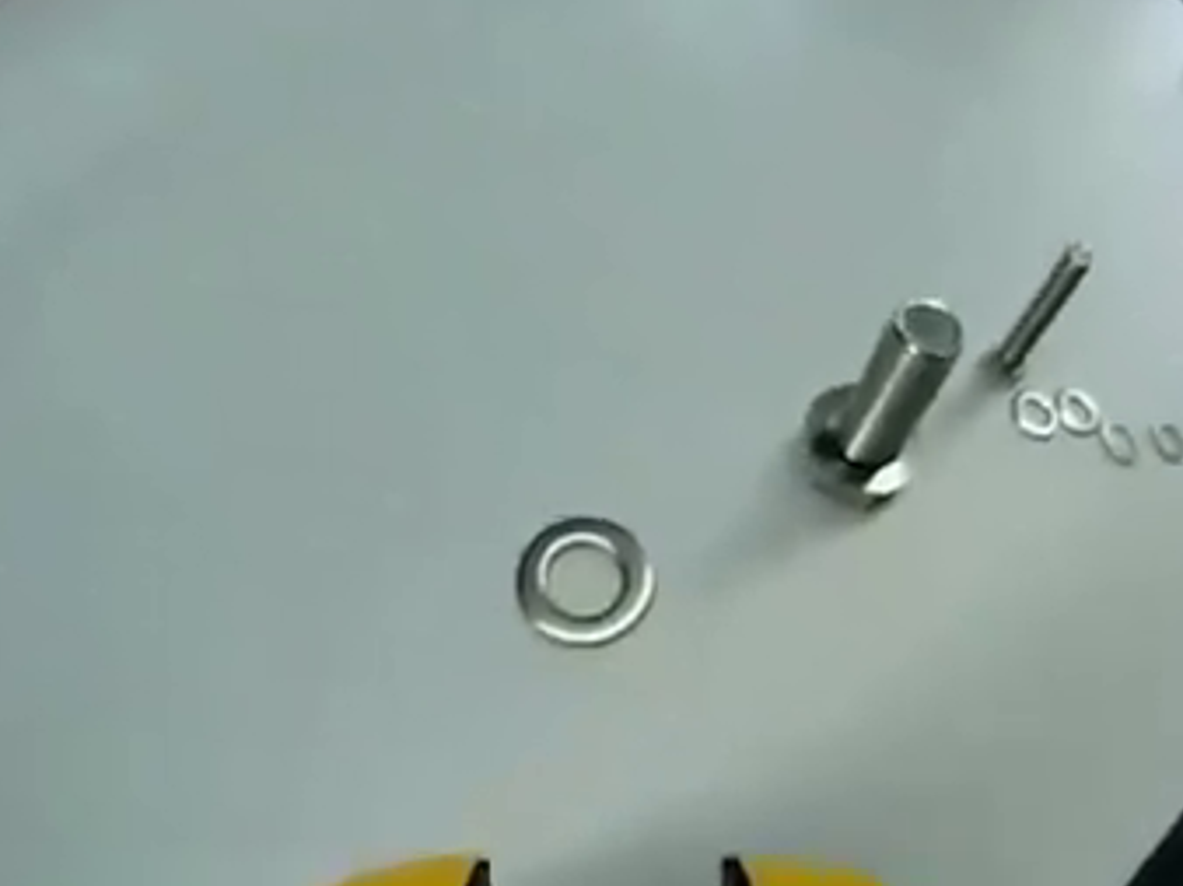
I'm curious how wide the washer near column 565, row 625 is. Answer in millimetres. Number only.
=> 37
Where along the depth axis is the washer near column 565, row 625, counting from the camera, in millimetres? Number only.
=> 199
